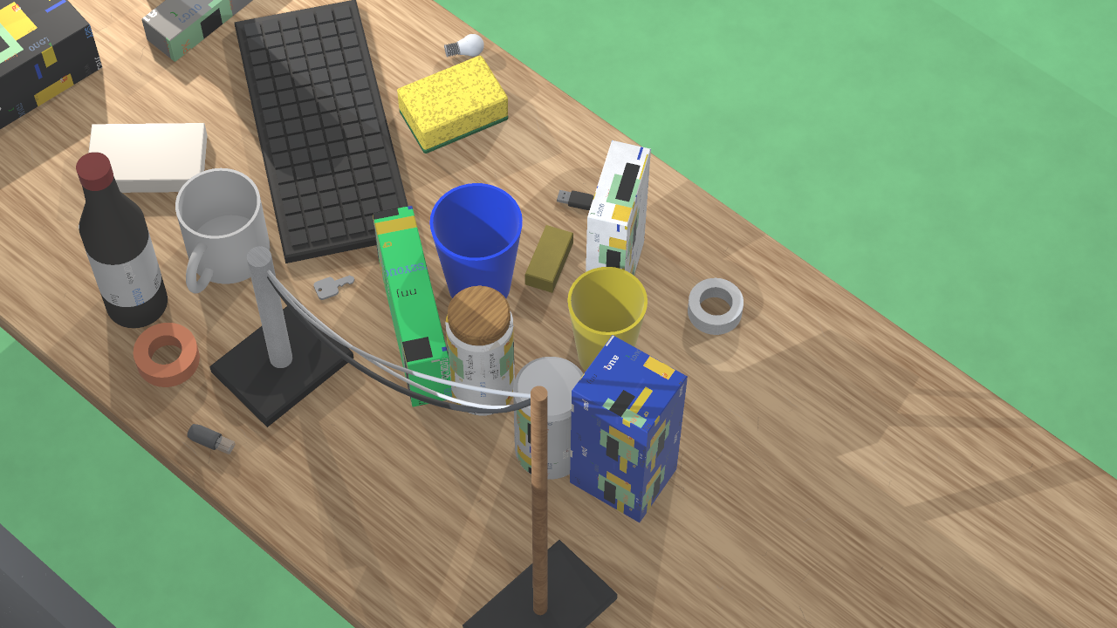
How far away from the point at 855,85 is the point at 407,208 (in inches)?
44.80

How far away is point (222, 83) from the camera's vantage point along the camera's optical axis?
2.196 m

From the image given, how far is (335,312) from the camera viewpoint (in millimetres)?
2055

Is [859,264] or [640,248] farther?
[859,264]

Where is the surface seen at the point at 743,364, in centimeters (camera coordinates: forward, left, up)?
(202.8, -17.7, -4.8)

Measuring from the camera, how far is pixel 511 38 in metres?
3.024

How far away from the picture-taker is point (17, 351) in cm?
275.8

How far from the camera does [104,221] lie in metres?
1.905

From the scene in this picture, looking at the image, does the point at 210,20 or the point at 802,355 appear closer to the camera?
the point at 802,355

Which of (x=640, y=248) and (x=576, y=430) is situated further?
(x=640, y=248)

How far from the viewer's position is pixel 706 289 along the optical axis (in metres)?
2.049

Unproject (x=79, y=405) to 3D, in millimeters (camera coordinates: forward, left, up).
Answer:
(2718, 614, -117)

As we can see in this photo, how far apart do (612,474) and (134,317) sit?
0.493 metres

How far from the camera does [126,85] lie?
2.194 meters

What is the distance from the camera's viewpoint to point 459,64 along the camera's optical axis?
2.162 m

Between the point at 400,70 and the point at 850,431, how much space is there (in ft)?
1.998

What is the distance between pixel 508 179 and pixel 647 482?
1.321 ft
